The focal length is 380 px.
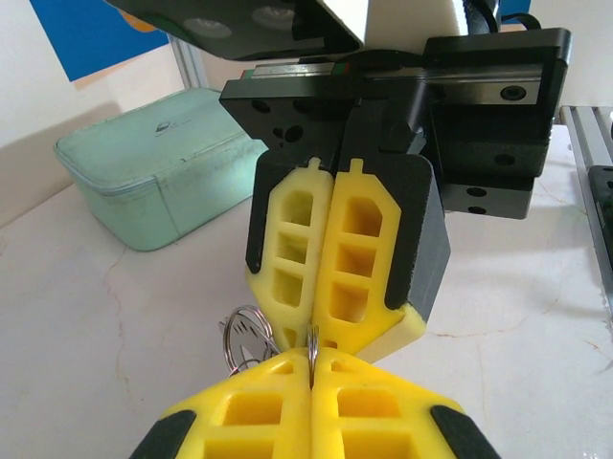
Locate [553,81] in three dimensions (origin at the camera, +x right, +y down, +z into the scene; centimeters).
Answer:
(6.2, -3.7, 9.3)

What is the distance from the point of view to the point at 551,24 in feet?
1.81

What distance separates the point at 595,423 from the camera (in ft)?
0.77

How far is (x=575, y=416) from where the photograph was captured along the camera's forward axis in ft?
0.79

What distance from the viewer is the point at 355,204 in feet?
0.34

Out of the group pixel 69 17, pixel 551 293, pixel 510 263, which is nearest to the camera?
pixel 551 293

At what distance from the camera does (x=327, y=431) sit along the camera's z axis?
59 mm

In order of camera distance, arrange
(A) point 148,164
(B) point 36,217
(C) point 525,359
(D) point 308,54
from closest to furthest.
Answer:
(D) point 308,54, (C) point 525,359, (A) point 148,164, (B) point 36,217

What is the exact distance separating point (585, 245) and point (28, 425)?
1.647 feet

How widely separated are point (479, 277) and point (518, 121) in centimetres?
26.4

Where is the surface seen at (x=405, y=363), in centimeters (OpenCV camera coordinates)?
(7.5, 10.2, 28.4)

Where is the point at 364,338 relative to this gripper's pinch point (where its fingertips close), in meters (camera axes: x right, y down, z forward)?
(0.013, -0.006, 0.004)

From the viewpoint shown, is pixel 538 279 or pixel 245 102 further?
pixel 538 279

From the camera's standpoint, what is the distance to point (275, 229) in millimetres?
113

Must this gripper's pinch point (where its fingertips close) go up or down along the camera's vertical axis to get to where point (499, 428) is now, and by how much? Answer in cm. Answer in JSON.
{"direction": "down", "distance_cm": 9.4}

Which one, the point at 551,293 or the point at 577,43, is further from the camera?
the point at 577,43

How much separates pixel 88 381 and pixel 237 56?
305 mm

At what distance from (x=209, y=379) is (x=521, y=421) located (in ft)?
0.73

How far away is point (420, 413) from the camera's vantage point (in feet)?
0.20

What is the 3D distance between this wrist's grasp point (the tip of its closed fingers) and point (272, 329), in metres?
0.02

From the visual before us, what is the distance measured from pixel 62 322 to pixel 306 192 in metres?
0.36

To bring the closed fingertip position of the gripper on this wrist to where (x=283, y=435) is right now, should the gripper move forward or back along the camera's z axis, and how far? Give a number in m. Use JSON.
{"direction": "back", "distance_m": 0.035}

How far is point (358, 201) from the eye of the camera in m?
0.10

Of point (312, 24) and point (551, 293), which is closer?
point (312, 24)

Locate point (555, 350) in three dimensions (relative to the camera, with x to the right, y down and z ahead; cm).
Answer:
(18.4, 9.0, 27.7)

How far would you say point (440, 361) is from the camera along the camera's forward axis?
28.2cm

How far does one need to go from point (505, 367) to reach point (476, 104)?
0.767 feet
